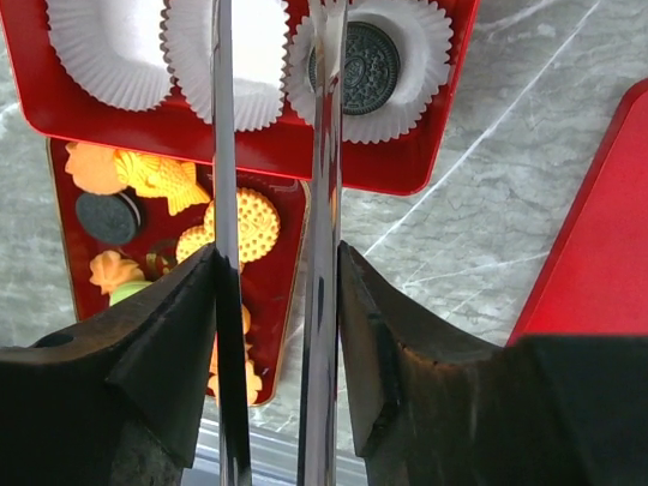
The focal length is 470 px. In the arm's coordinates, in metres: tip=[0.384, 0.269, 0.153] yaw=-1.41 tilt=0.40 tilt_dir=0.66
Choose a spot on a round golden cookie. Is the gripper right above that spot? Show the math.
Round golden cookie: pixel (257, 216)
Going straight down, the gripper lands at: (277, 253)
Gap right in the picture ≈ -0.044 m
Gap up in the picture ≈ -0.069 m (measured in the arm's xy plane; from this camera angle, the point appears above the landing spot)
Picture right, in the arm's axes = (cos(yaw), sin(yaw)) = (cos(-1.41), sin(-1.41)) = (0.160, -0.987)
Picture up, in the arm's axes = (-sin(yaw), cos(yaw)) = (0.987, 0.160)
Move = gap right × picture right + gap up × picture up = -0.044 × (0.160, -0.987) + (-0.069) × (0.987, 0.160) = (-0.075, 0.032) m
Target = tip + move = (0.384, 0.269) + (-0.075, 0.032) = (0.309, 0.301) m
Length of the move = √((-0.075)² + 0.032²) = 0.082 m
Lined up (within 0.02 m)? 0.082 ≥ 0.02, so no
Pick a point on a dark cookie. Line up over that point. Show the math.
Dark cookie: pixel (372, 59)
Going straight down, the gripper lands at: (277, 253)
Gap right in the picture ≈ 0.019 m
Gap up in the picture ≈ 0.032 m
Picture right, in the arm's axes = (cos(yaw), sin(yaw)) = (cos(-1.41), sin(-1.41)) = (0.160, -0.987)
Picture up, in the arm's axes = (-sin(yaw), cos(yaw)) = (0.987, 0.160)
Move = gap right × picture right + gap up × picture up = 0.019 × (0.160, -0.987) + 0.032 × (0.987, 0.160) = (0.035, -0.014) m
Target = tip + move = (0.384, 0.269) + (0.035, -0.014) = (0.419, 0.255) m
Length of the move = √(0.035² + (-0.014)²) = 0.038 m
Lined up before the move (within 0.02 m)? 0.038 ≥ 0.02, so no
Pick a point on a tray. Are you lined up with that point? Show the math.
Tray: pixel (268, 279)
Going straight down, the gripper lands at: (277, 253)
Gap right in the picture ≈ -0.042 m
Gap up in the picture ≈ -0.127 m
Picture right, in the arm's axes = (cos(yaw), sin(yaw)) = (cos(-1.41), sin(-1.41)) = (0.160, -0.987)
Picture up, in the arm's axes = (-sin(yaw), cos(yaw)) = (0.987, 0.160)
Move = gap right × picture right + gap up × picture up = -0.042 × (0.160, -0.987) + (-0.127) × (0.987, 0.160) = (-0.132, 0.021) m
Target = tip + move = (0.384, 0.269) + (-0.132, 0.021) = (0.252, 0.290) m
Length of the move = √((-0.132)² + 0.021²) = 0.134 m
Lined up (within 0.02 m)? 0.134 ≥ 0.02, so no
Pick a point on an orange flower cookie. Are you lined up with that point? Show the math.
Orange flower cookie: pixel (111, 270)
Going straight down, the gripper lands at: (277, 253)
Gap right in the picture ≈ -0.160 m
Gap up in the picture ≈ -0.132 m
Picture right, in the arm's axes = (cos(yaw), sin(yaw)) = (cos(-1.41), sin(-1.41)) = (0.160, -0.987)
Picture up, in the arm's axes = (-sin(yaw), cos(yaw)) = (0.987, 0.160)
Move = gap right × picture right + gap up × picture up = -0.160 × (0.160, -0.987) + (-0.132) × (0.987, 0.160) = (-0.156, 0.137) m
Target = tip + move = (0.384, 0.269) + (-0.156, 0.137) = (0.228, 0.406) m
Length of the move = √((-0.156)² + 0.137²) = 0.208 m
Lined up (within 0.02 m)? 0.208 ≥ 0.02, so no
